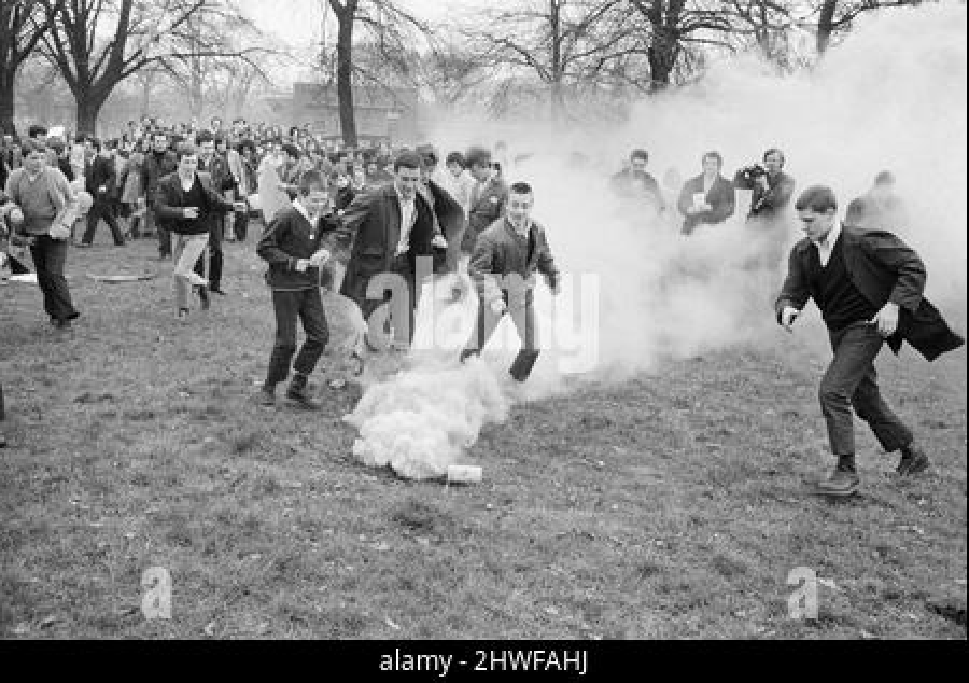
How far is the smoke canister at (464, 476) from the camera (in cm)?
591.8
